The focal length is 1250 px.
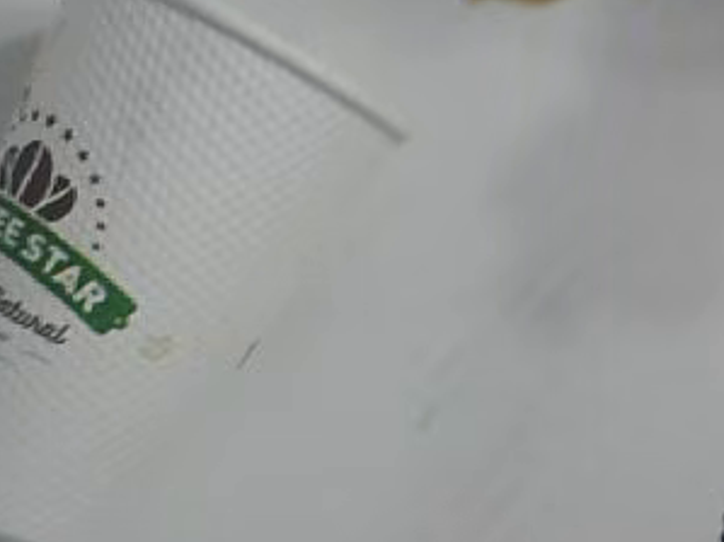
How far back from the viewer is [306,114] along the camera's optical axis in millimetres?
231

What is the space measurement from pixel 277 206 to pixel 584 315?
0.438 feet

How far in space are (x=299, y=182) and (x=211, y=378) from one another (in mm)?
46

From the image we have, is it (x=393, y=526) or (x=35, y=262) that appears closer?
(x=35, y=262)

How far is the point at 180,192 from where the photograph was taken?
0.755 ft

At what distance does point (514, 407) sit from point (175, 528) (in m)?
0.096

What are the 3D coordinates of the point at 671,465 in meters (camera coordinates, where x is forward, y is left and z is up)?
(0.345, -0.085, -0.053)

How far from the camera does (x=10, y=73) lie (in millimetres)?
298

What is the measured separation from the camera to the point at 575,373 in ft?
1.126

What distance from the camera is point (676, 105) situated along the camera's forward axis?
1.091 ft

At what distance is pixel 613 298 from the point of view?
345 mm

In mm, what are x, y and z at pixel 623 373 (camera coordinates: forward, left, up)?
(345, -72, -28)

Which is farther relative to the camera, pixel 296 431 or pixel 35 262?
pixel 296 431

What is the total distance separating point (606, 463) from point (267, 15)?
0.494ft

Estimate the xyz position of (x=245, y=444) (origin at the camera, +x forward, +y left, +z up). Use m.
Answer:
(0.331, 0.031, -0.046)

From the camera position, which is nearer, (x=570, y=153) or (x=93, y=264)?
(x=93, y=264)

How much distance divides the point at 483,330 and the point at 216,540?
9.0cm

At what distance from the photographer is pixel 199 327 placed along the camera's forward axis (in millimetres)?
242

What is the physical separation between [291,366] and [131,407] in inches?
3.67

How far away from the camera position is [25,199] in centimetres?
23.9

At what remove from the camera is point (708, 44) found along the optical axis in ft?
1.073
